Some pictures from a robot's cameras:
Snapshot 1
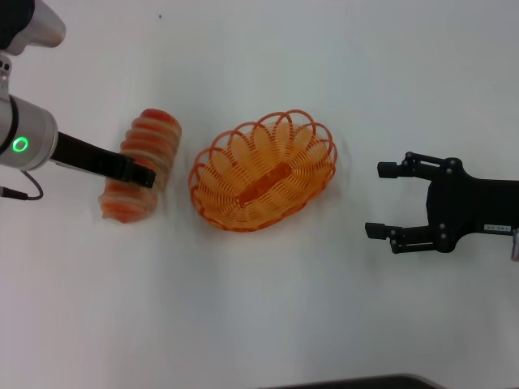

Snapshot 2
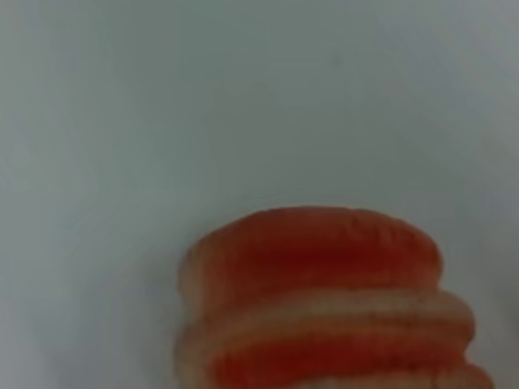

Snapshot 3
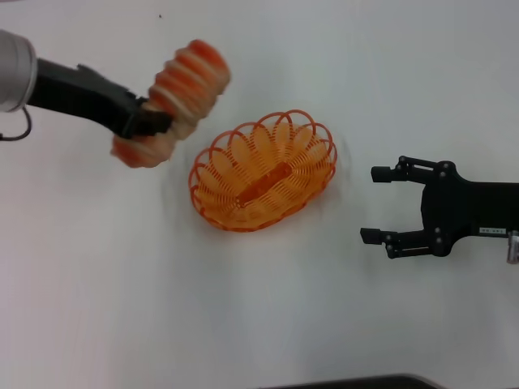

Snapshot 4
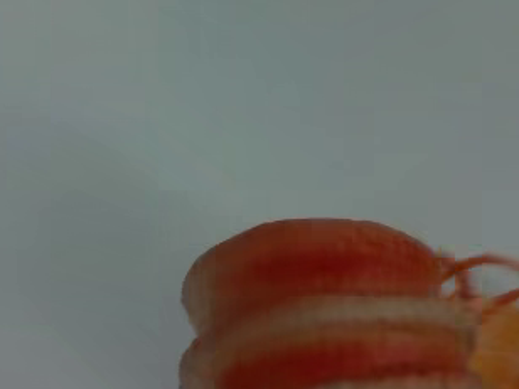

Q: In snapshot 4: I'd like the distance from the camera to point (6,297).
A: Looks like 34.3 centimeters.
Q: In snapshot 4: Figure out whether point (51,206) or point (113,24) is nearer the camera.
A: That would be point (51,206).
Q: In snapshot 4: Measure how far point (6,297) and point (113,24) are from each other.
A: That's roughly 14.4 centimeters.
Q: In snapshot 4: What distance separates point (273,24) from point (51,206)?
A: It's about 14.6 centimeters.
